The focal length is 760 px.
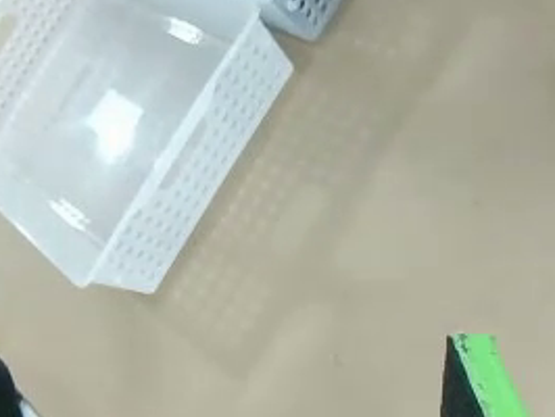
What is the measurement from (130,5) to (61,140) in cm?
13.3

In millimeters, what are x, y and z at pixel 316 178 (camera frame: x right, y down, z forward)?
(25, -20, 496)

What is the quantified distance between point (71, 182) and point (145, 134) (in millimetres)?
79

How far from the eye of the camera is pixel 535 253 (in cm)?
41.0

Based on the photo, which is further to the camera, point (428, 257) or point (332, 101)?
point (332, 101)

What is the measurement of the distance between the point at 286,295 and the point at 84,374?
17.4 cm

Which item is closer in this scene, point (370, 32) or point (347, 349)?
point (347, 349)

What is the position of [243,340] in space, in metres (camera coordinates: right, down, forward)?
(-0.022, 0.085, 0.484)

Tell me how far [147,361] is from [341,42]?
260mm

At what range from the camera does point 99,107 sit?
61.8 centimetres

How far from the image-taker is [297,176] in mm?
504

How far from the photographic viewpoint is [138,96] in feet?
1.963

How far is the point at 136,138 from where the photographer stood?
23.01 inches

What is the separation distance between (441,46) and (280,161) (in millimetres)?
132

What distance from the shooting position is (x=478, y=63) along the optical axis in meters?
0.463

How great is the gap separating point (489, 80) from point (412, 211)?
0.096 metres

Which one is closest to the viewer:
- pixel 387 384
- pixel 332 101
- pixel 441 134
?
pixel 387 384

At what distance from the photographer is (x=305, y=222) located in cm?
48.8

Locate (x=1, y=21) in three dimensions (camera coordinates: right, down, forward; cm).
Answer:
(-25.0, -16.6, 63.8)

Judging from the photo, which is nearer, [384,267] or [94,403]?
[384,267]

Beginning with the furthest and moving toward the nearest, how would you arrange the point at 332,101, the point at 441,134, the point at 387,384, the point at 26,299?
the point at 26,299 > the point at 332,101 > the point at 441,134 > the point at 387,384

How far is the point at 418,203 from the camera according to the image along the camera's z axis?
1.490 feet

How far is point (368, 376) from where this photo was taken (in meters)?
0.435
